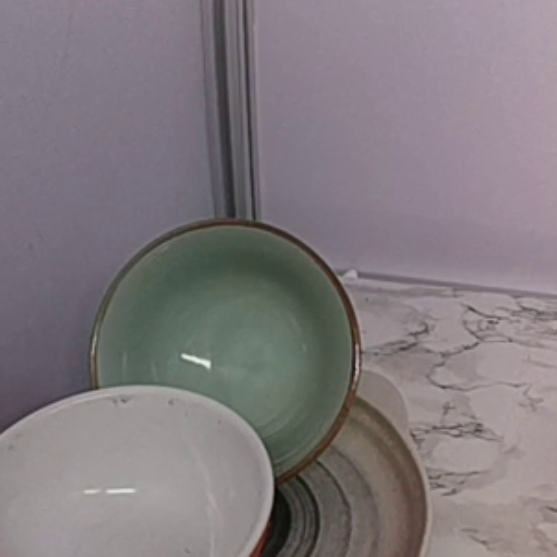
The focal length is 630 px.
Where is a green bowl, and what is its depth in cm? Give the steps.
Position in the image: (230, 313)
Edge pixels: (121, 274), (355, 393)
Size in pixels = √((355 - 121)² + (393 - 274)²) = 263 px
True size ≈ 11.7 cm
Depth = focal length · true size / size in pixels = 630 · 11.7 / 263 = 28.0 cm
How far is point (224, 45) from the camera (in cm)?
41.7
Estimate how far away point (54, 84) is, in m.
0.270
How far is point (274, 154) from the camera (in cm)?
47.2
